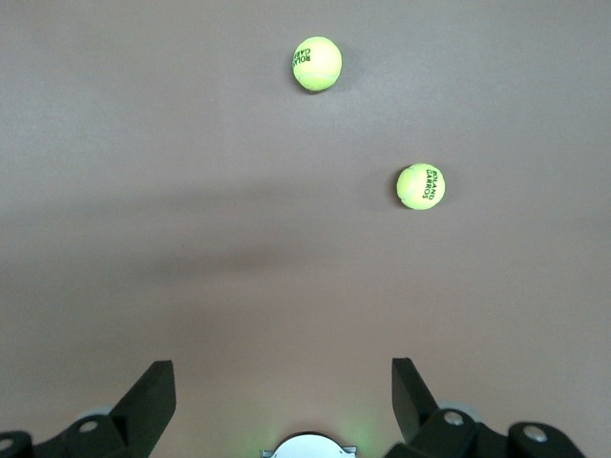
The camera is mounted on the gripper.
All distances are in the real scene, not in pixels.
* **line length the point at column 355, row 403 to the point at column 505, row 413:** 0.288 m
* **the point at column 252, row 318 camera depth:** 0.645 m
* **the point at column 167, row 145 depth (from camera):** 0.568 m
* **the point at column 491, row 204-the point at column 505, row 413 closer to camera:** The point at column 491, row 204
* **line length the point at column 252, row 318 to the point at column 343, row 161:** 0.309 m
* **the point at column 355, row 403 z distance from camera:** 0.691 m
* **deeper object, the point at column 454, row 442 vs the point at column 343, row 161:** The point at column 343, row 161
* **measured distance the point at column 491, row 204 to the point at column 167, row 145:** 0.520 m
